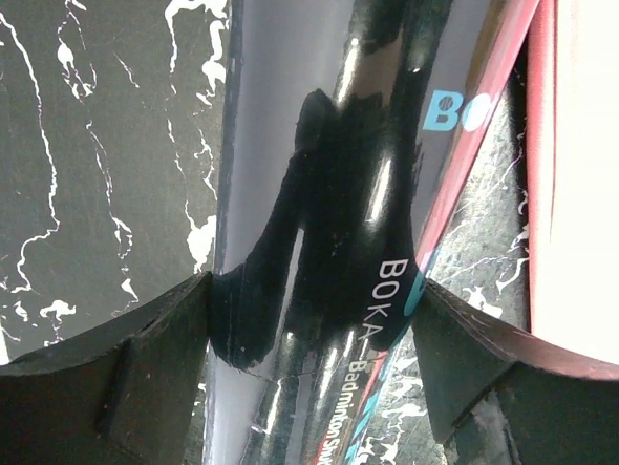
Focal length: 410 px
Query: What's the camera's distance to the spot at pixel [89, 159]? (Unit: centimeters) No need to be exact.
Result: 17cm
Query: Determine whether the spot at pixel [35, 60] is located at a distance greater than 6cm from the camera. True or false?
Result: true
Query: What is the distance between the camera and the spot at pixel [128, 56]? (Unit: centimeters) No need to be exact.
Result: 15cm
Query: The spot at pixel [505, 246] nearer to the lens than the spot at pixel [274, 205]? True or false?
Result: false
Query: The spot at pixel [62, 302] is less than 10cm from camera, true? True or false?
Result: false
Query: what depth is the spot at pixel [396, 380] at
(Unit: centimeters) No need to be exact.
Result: 20cm
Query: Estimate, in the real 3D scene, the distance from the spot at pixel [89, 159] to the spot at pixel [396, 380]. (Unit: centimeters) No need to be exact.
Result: 17cm
